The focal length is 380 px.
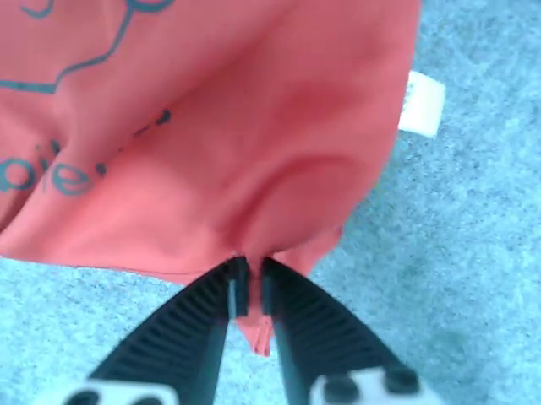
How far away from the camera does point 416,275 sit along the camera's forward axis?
19.3 cm

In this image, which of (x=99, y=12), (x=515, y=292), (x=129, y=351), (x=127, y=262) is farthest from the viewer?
(x=515, y=292)

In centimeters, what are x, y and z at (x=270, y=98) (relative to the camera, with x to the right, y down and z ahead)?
(0.1, -4.0, 14.4)

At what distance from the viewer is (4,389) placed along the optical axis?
0.722ft

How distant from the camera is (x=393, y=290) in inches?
7.74

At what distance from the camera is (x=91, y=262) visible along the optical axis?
0.546ft

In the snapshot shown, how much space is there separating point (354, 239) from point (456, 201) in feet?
0.16

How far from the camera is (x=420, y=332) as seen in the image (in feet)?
0.68

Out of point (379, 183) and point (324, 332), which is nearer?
point (324, 332)

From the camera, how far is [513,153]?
168 millimetres

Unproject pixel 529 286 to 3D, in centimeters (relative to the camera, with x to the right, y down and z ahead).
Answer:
(13.3, 4.2, 19.5)

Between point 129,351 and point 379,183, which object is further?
point 379,183

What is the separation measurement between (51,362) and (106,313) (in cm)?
5.0

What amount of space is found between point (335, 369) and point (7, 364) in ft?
0.70

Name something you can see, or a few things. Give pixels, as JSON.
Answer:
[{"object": "white tag", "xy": [421, 105]}]

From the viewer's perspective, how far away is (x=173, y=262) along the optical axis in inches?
6.42

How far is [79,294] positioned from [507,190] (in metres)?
0.21

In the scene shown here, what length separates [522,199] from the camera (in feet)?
0.58
